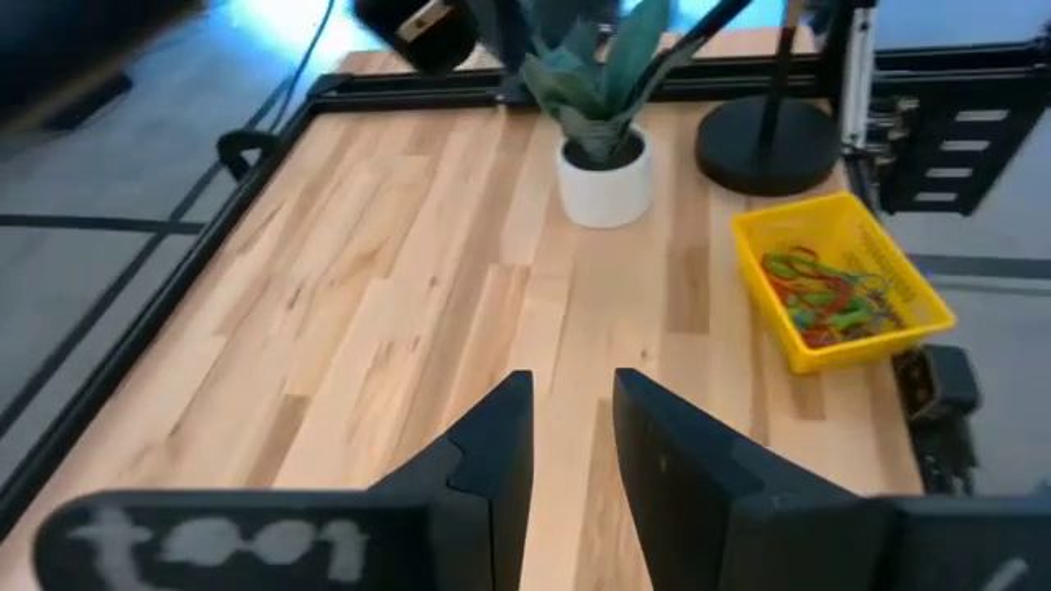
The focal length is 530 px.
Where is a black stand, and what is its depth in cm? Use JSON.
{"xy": [767, 137], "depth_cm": 58.8}
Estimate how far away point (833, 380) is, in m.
0.431
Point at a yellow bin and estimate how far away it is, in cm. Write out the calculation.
Position in the image: (826, 224)
Edge pixels: (802, 201), (877, 356)
Size in the image = √((877 - 802)² + (356 - 201)²) = 172 px
Actual size ≈ 15.0 cm
Depth = focal length · actual size / size in the image = 530 · 15.0 / 172 = 46.2 cm
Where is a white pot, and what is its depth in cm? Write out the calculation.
Position in the image: (603, 194)
Edge pixels: (560, 188), (650, 173)
Size in the image = √((650 - 560)² + (188 - 173)²) = 91 px
Actual size ≈ 9.6 cm
Depth = focal length · actual size / size in the image = 530 · 9.6 / 91 = 55.9 cm
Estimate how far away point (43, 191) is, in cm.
244.8
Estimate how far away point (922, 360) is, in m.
0.384
